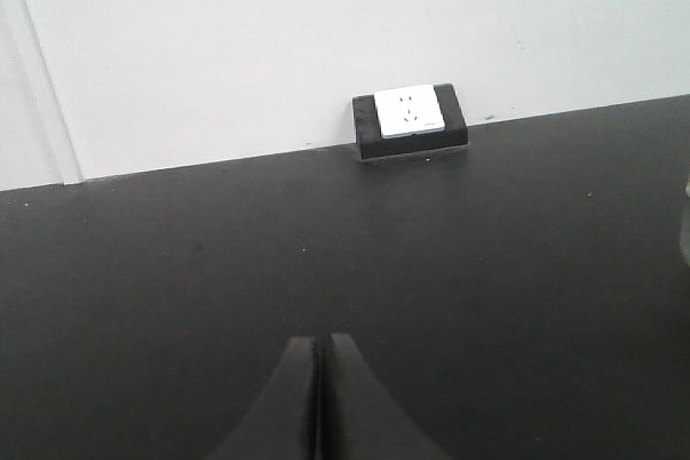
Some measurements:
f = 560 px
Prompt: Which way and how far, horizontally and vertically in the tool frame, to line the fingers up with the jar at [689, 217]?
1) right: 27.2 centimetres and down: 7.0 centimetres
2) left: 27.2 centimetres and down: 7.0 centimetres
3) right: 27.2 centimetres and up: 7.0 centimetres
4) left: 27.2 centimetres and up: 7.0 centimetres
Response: 1) right: 27.2 centimetres and down: 7.0 centimetres

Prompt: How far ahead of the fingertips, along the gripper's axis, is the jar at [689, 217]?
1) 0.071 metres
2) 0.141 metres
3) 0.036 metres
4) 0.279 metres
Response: 4) 0.279 metres

